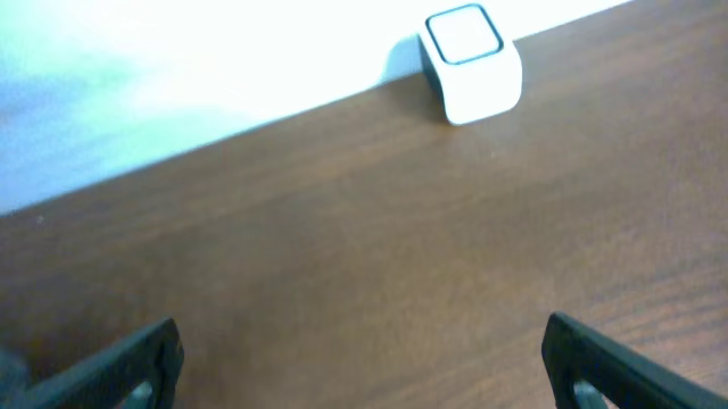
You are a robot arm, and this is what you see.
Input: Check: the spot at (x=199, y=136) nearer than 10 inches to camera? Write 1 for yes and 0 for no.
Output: 0
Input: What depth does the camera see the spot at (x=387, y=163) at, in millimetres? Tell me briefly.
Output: Along the camera's viewing axis, the spot at (x=387, y=163) is 428 millimetres out.
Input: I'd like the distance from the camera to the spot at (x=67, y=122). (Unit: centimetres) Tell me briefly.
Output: The spot at (x=67, y=122) has a depth from the camera of 46.5 centimetres.
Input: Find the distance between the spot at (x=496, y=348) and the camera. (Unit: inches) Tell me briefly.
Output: From the viewpoint of this photo, the spot at (x=496, y=348) is 10.9 inches away.
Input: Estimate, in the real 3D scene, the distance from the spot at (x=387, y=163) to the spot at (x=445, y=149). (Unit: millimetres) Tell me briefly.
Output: The spot at (x=445, y=149) lies at a distance from the spot at (x=387, y=163) of about 68 millimetres.
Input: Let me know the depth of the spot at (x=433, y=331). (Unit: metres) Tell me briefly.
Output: Along the camera's viewing axis, the spot at (x=433, y=331) is 0.294 metres out.
